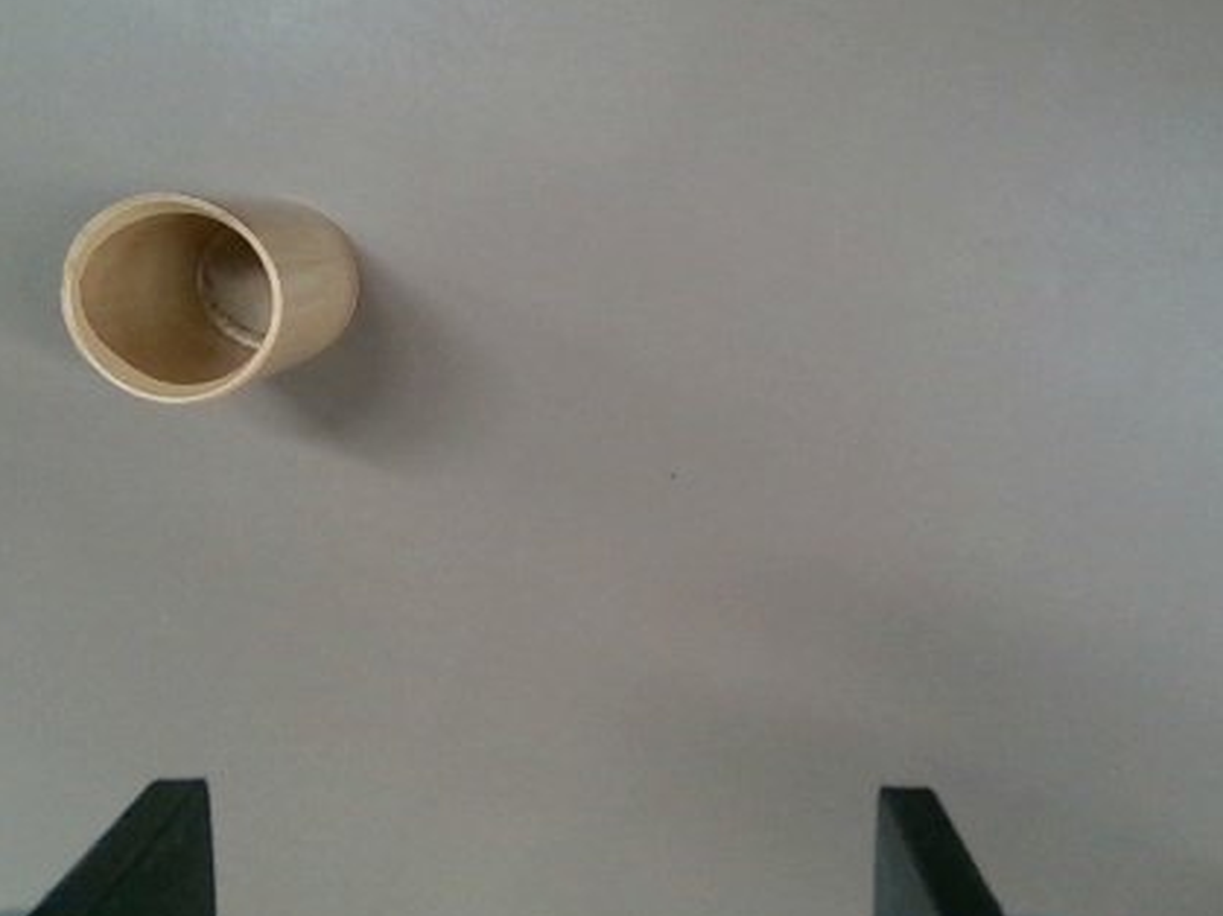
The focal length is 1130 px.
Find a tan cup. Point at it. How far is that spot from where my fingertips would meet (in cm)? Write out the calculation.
Where the fingertips would meet: at (558, 812), depth ≈ 16.4 cm
Tan cup: at (194, 296), depth ≈ 54.7 cm
Forward = object depth - fingertip depth = 54.7 - 16.4 = 38.3 cm
Right of the fingertips ≈ -20.2 cm
Down from the fingertips ≈ -11.1 cm
Straight-line distance = √(forward² + right² + down²) = √(38.3² + (-20.2)² + (-11.1)²) = 44.7 cm
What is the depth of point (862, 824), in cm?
60.4
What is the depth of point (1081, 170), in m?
0.546
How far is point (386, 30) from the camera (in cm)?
53.5
